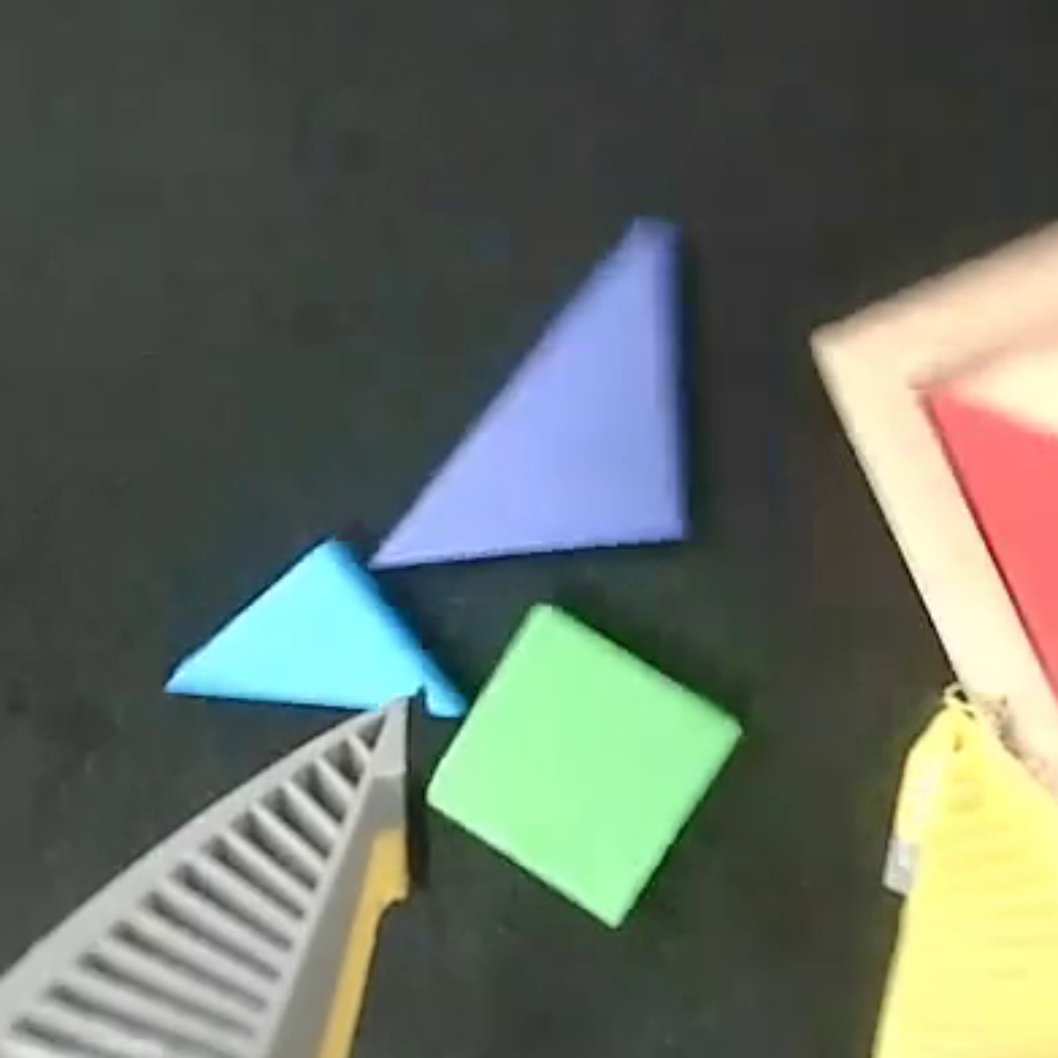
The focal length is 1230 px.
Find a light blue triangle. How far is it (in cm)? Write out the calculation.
Location: (304, 645)
Opposite edges: (313, 704), (326, 542)
Apparent size = √((326 − 313)² + (704 − 542)²) = 163 px
Real size ≈ 2.4 cm
Distance from the camera = focal length × real size / apparent size = 1230 × 2.4 / 163 = 18.1 cm
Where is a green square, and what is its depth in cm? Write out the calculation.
Location: (583, 756)
Opposite edges: (476, 699), (681, 827)
Apparent size = √((681 − 476)² + (827 − 699)²) = 242 px
Real size ≈ 3.4 cm
Distance from the camera = focal length × real size / apparent size = 1230 × 3.4 / 242 = 17.3 cm
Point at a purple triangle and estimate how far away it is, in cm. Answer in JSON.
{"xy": [564, 442], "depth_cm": 17.9}
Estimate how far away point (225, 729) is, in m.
0.20
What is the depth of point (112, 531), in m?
0.20
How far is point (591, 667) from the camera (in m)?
0.18
